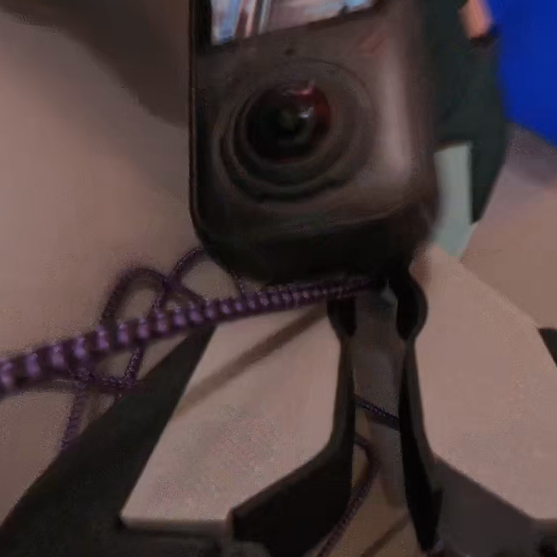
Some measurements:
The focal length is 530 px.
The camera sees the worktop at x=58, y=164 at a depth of 22.6cm.
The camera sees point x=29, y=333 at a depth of 20.2cm.
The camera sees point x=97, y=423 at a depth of 8.3cm.
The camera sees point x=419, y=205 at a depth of 7.6cm.
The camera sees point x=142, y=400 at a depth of 8.5cm.
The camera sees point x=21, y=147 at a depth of 22.4cm.
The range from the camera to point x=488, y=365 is 8.1cm.
